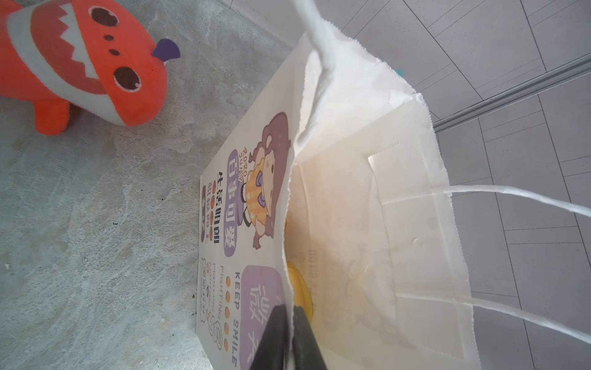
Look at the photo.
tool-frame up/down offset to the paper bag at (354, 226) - down: 2.1 inches
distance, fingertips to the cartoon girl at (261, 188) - 2.4 inches
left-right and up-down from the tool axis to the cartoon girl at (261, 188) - left: 0.6 inches; up: 1.4 inches
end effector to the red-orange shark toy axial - 6.7 inches
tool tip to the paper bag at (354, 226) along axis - 5.3 inches
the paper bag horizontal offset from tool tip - right: 3.0 inches
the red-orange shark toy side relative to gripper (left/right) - left
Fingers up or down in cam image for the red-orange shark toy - up
